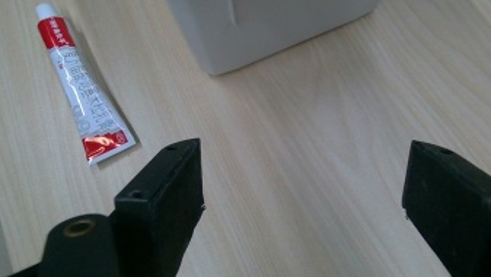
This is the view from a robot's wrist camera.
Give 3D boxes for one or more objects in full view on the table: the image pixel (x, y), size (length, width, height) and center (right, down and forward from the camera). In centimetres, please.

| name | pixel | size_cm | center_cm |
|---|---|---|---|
| red white tube | [104, 133] | [12.9, 3.2, 2.1] | [-12.2, -4.5, 24.5] |

